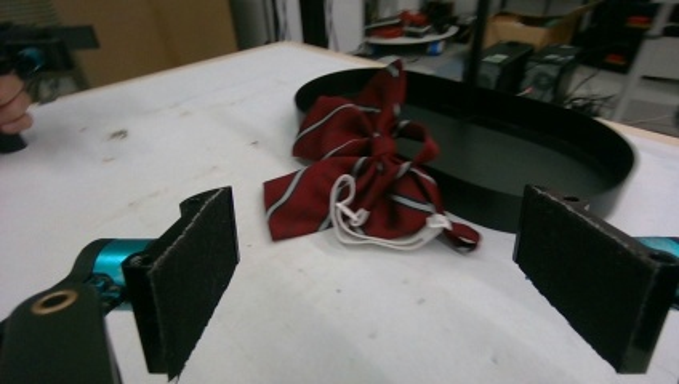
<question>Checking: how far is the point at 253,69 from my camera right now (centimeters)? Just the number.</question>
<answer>53.1</answer>
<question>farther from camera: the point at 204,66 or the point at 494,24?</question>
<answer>point at 494,24</answer>
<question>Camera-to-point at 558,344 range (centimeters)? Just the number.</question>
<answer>16.1</answer>
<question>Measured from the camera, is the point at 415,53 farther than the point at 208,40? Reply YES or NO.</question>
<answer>YES</answer>
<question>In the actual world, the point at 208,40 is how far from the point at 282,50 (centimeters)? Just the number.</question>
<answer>141.8</answer>
